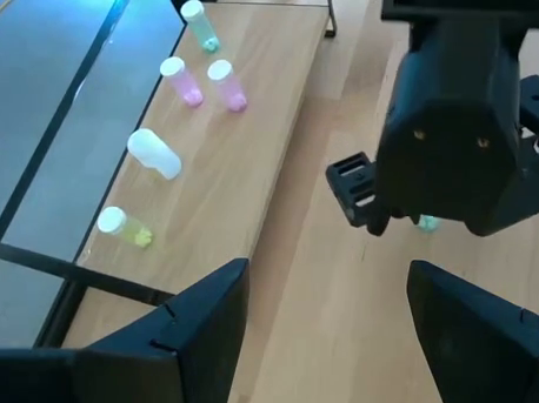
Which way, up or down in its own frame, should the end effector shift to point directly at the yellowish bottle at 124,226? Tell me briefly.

The gripper should go down.

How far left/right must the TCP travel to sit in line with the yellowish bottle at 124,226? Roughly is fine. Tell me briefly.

Maybe 18 centimetres to the left.

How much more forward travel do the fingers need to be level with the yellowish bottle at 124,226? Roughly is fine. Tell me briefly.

About 25 centimetres.

